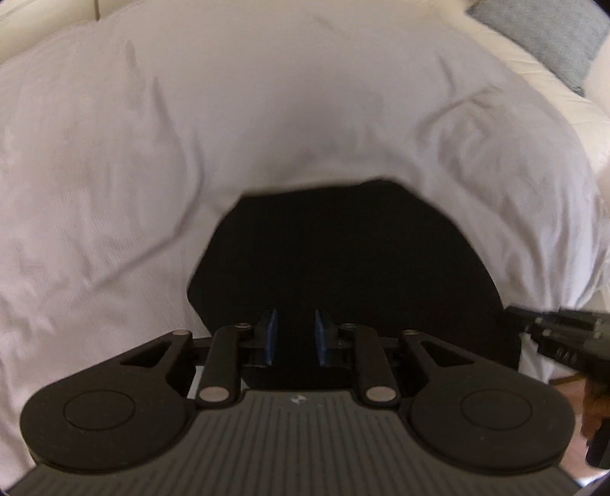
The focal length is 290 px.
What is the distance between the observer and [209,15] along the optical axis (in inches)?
13.87

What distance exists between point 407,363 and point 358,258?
4.32 inches

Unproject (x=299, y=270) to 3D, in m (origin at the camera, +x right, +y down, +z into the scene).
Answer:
(0.000, 0.017, 0.178)

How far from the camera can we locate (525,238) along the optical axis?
0.292 meters

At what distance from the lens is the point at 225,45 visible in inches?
12.57

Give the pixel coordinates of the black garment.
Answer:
[342, 259]

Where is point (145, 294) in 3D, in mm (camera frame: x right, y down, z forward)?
(-138, 45, 221)

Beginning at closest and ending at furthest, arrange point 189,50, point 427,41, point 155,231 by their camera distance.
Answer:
point 155,231, point 189,50, point 427,41

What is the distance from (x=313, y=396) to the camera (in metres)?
0.060

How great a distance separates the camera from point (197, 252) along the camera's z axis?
0.250 meters

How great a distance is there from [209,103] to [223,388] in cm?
31.9

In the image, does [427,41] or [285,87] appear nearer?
[285,87]

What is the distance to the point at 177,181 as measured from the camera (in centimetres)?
27.4

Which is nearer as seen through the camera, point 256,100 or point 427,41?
point 256,100

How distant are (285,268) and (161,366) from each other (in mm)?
116

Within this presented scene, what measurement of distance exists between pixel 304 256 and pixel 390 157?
213 millimetres

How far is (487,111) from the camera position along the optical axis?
1.275 ft

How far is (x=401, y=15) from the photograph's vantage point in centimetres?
52.5
